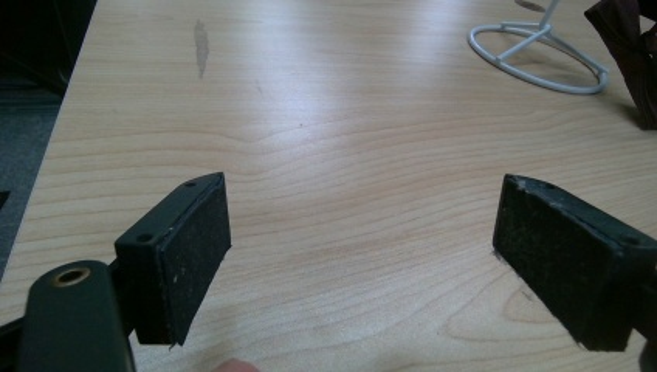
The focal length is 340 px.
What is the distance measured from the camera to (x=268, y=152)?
17.4cm

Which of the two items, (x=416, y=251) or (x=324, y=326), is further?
(x=416, y=251)

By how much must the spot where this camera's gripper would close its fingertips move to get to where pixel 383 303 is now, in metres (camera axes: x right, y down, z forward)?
(0.011, 0.037, 0.014)

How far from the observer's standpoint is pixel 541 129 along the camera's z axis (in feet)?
0.79

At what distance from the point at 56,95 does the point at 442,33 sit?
5.121ft

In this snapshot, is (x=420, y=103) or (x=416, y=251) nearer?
(x=416, y=251)

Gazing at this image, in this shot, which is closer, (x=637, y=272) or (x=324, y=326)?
(x=637, y=272)

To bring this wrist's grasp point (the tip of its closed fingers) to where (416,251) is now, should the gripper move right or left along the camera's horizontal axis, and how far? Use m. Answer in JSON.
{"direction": "right", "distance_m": 0.028}

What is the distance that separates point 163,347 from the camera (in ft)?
0.34

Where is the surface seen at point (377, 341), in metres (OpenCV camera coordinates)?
(0.017, 0.054, 0.117)

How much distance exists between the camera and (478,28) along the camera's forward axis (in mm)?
357

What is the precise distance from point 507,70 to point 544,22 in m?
0.11

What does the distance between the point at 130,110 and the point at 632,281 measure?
0.21 m

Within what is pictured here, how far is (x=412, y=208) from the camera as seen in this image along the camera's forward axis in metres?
0.16

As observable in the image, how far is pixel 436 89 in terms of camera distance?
0.25m

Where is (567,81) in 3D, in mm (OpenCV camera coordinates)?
(223, -98, 311)

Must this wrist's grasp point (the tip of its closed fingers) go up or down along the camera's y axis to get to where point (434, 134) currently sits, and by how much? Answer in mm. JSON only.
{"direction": "up", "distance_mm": 40}

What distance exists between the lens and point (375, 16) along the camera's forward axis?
342 mm

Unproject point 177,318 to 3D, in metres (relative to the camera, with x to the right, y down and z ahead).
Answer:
(-0.031, 0.027, 0.070)

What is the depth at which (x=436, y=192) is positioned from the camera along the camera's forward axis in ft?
0.57

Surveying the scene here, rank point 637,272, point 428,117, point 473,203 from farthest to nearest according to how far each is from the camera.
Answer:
point 428,117 > point 473,203 > point 637,272

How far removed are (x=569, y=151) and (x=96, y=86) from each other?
0.977 ft

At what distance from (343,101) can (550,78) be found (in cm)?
22.1

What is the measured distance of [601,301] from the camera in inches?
2.61

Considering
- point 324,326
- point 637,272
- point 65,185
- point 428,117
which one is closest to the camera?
point 637,272

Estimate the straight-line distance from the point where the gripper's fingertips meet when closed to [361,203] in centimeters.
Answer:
4.7

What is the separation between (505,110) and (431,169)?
4.27 inches
